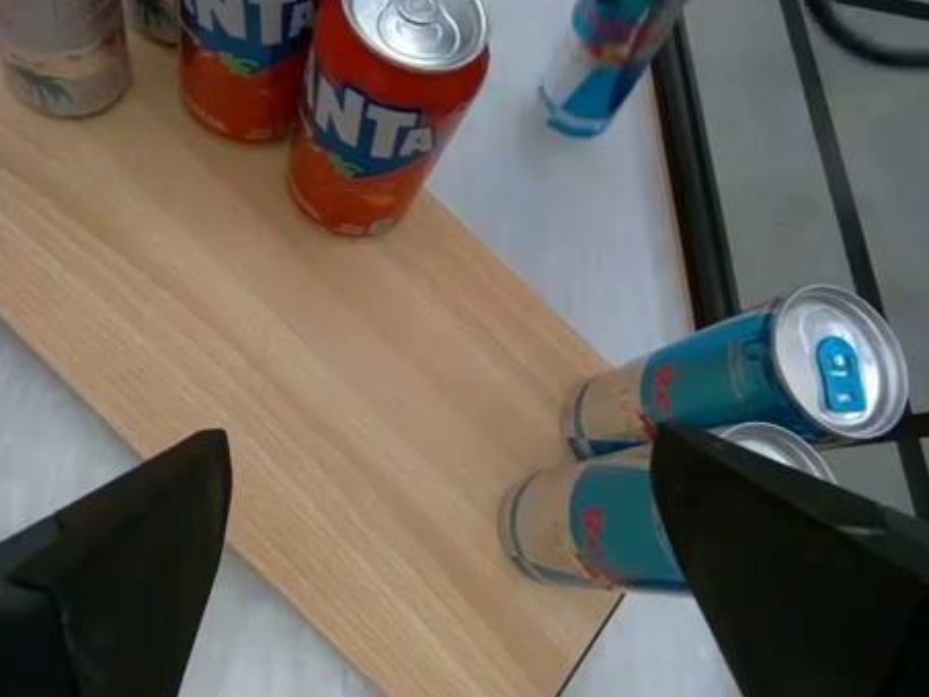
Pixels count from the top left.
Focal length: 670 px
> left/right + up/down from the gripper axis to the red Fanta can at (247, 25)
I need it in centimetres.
left 6.1 centimetres, then up 8.5 centimetres
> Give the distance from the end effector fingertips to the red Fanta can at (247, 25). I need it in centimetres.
21.5 centimetres
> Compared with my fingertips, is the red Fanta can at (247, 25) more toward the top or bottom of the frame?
top
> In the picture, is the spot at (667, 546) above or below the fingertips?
below
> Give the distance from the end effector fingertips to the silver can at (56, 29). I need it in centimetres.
25.4 centimetres
